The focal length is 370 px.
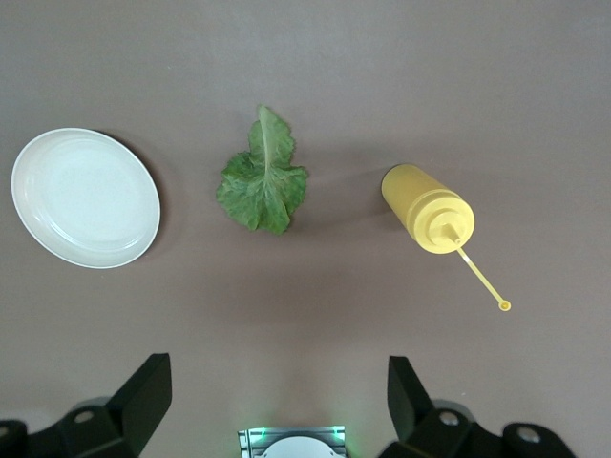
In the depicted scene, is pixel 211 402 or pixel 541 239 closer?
pixel 541 239

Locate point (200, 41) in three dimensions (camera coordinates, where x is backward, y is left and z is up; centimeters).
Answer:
(-45.7, 13.3, 23.6)

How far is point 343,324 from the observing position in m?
0.60

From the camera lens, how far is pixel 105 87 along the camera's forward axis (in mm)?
474

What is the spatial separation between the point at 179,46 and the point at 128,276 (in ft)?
1.12

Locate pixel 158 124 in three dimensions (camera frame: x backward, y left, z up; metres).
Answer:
(-0.491, 0.200, 0.142)

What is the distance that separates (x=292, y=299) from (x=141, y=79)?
1.229ft

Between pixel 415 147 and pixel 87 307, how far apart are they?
1.841 ft

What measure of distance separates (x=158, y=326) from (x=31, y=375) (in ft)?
0.83

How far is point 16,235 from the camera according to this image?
54.4 cm

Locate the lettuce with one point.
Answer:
[265, 184]

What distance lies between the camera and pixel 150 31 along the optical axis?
453 mm

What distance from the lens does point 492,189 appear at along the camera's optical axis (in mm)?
525

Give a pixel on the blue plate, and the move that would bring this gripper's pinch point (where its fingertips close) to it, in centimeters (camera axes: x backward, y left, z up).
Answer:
(84,196), offset (-35.5, 30.5, 10.9)

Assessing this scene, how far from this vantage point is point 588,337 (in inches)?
24.24

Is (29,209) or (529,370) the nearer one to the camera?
(29,209)

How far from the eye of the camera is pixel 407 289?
58.1cm

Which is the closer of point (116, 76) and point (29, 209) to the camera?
point (116, 76)

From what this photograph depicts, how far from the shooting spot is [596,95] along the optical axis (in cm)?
48.2
